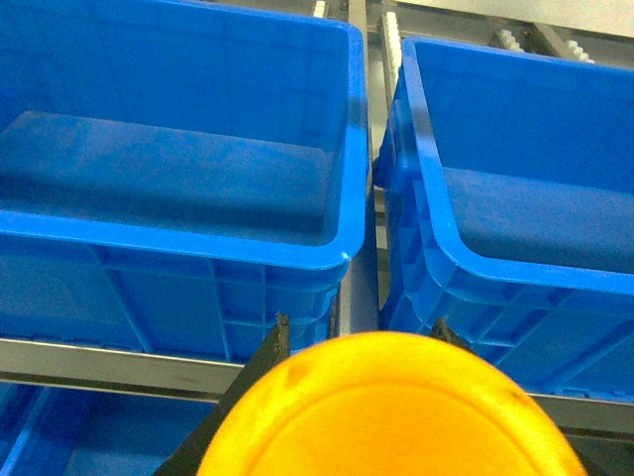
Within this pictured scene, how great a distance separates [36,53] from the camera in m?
0.455

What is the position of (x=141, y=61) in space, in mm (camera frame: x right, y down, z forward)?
(-207, -213, 454)

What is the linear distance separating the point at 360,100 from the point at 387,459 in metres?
0.308

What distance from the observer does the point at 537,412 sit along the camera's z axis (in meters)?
0.070

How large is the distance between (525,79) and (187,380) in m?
0.466

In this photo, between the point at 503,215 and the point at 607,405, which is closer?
the point at 607,405

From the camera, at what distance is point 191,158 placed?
49.6 centimetres

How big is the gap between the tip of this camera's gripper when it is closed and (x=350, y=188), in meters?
0.159

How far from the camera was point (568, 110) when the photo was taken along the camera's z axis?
465 millimetres

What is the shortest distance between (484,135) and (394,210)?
0.213 m

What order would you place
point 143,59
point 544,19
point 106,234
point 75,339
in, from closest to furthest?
point 106,234 → point 75,339 → point 143,59 → point 544,19

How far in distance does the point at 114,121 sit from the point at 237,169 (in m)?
0.183

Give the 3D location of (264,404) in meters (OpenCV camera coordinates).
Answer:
(-0.010, 0.028, 0.070)

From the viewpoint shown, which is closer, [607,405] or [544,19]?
[607,405]

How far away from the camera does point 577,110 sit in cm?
46.4

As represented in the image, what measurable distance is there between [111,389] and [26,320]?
0.334 ft

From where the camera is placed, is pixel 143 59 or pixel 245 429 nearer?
pixel 245 429

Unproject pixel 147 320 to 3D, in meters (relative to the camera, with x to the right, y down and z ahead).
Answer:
(-0.123, 0.052, 0.279)

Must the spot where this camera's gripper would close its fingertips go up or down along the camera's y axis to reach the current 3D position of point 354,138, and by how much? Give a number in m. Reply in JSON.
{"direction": "up", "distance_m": 0.102}

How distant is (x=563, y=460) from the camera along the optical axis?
6.2 cm

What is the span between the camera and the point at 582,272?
21.7 centimetres

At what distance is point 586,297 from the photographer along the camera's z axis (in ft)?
0.743

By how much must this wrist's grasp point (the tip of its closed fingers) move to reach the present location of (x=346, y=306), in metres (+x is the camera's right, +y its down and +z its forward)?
(0.013, 0.031, 0.261)

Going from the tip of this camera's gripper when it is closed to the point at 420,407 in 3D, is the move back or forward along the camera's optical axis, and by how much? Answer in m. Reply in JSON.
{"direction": "back", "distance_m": 0.030}

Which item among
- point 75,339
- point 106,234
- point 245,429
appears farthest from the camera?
point 75,339

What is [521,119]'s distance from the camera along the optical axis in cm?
47.7

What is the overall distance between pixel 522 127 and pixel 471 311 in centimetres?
33.8
